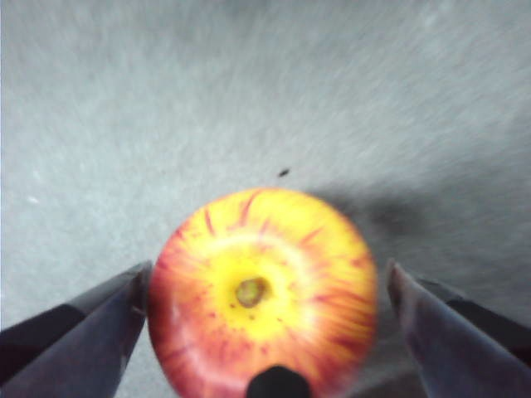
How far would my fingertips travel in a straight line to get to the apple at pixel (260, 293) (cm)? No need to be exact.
4

